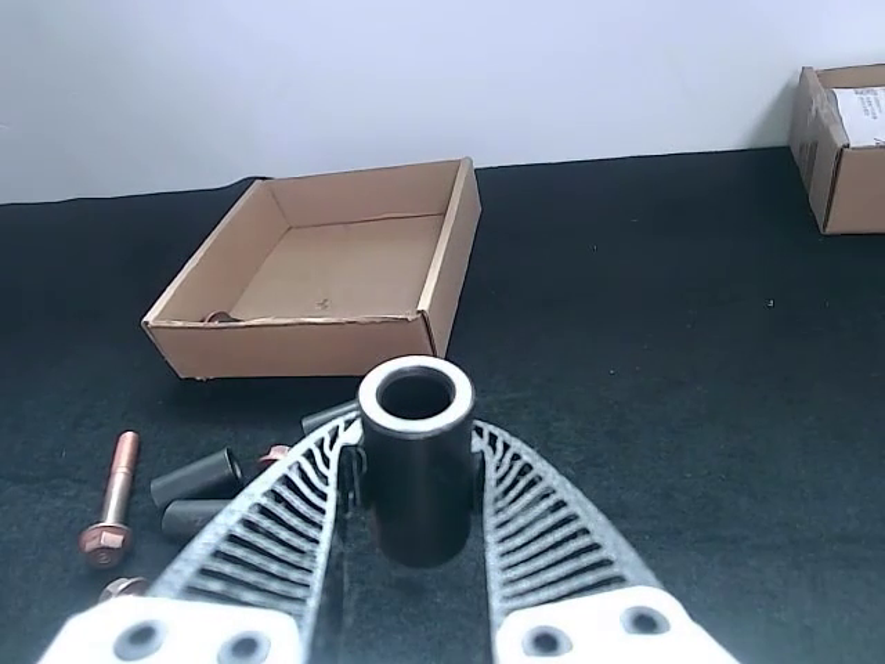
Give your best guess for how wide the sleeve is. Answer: It measures about 0.020 m.
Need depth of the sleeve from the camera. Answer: Its depth is about 0.109 m.
